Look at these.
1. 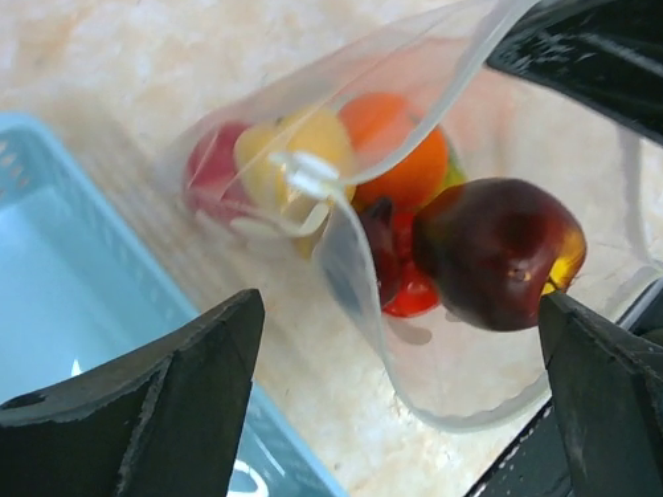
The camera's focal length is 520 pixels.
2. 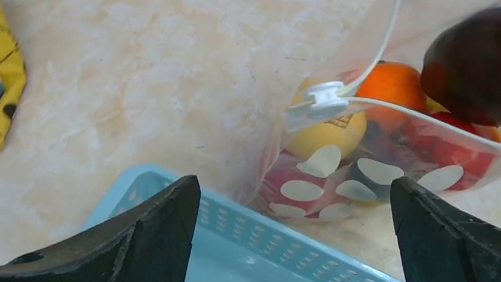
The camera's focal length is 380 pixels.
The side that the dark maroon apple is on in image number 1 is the right.
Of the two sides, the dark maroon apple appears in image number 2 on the right.
